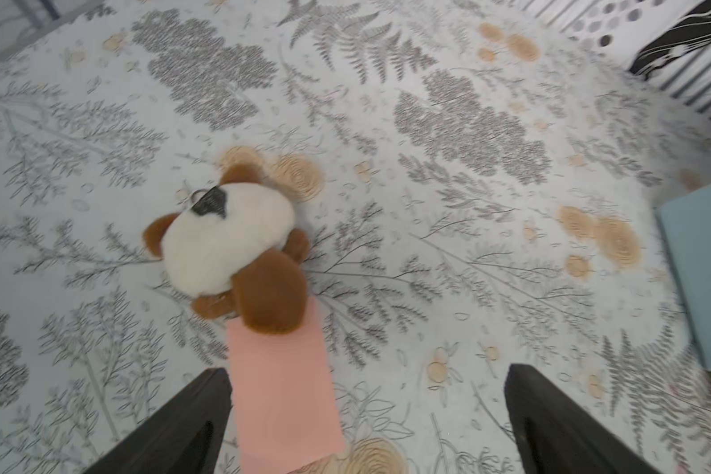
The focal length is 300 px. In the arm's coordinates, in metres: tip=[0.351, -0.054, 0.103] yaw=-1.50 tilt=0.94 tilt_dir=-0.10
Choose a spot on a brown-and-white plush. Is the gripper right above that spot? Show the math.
Brown-and-white plush: at (232, 245)
Spot straight below the gripper: (331, 372)
Offset right in the image ≈ -0.059 m
Offset up in the image ≈ 0.058 m
Image right, in the arm's axes = (cos(yaw), sin(yaw)) = (cos(-1.50), sin(-1.50)) = (0.071, -0.997)
Image up, in the arm's axes = (-sin(yaw), cos(yaw)) = (0.997, 0.071)
Move = offset right × image right + offset up × image up = -0.059 × (0.071, -0.997) + 0.058 × (0.997, 0.071) = (0.054, 0.063) m
Target = tip + move = (0.351, -0.054) + (0.054, 0.063) = (0.405, 0.009) m
Distance to move = √(0.054² + 0.063²) = 0.083 m
Lined up (within 0.02 m)? 0.083 ≥ 0.02, so no
